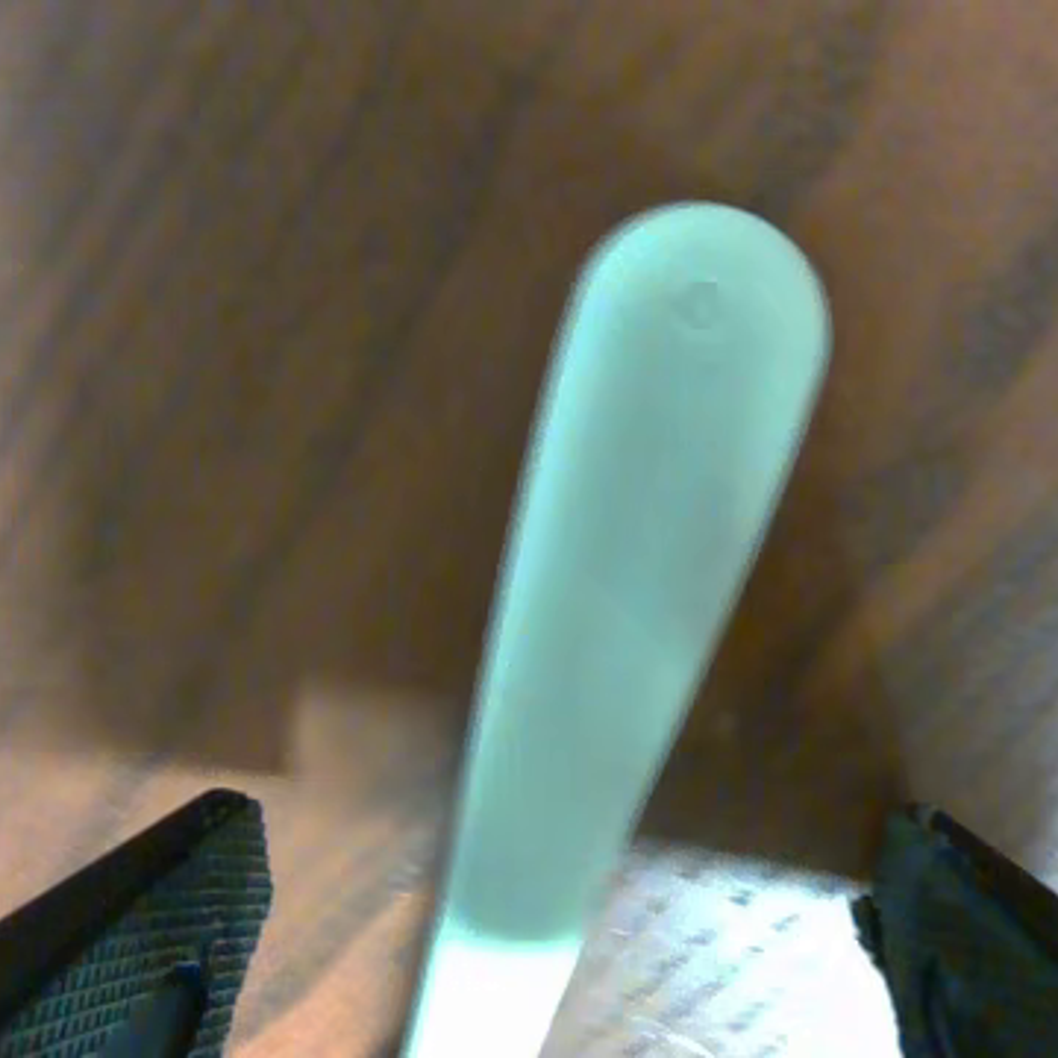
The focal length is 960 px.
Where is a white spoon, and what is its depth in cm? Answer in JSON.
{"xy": [697, 321], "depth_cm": 8.8}
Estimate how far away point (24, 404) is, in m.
0.104
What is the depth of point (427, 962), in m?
0.111
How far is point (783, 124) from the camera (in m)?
0.084
